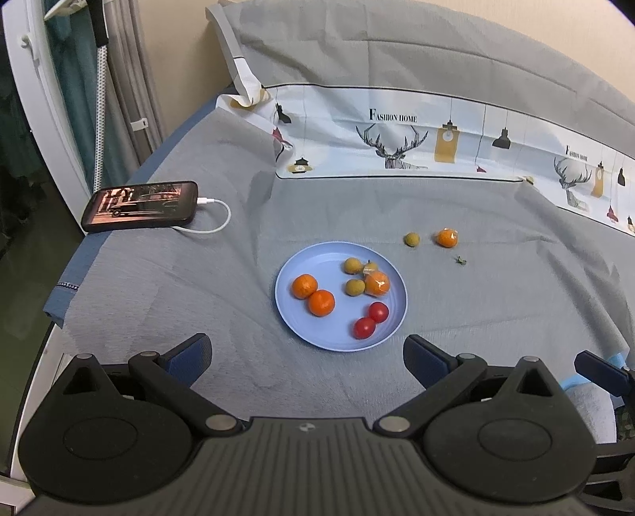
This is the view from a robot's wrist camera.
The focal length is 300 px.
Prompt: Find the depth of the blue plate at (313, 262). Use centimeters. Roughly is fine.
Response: Approximately 48cm

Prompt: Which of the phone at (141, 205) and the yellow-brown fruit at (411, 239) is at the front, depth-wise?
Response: The phone

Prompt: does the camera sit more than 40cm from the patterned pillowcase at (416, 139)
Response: Yep

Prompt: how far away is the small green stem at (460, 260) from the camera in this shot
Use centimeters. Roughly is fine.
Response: Approximately 50cm

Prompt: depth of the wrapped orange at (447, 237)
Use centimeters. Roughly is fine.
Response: Approximately 51cm

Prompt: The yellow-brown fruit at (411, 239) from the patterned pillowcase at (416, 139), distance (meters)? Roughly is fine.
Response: Approximately 0.33m

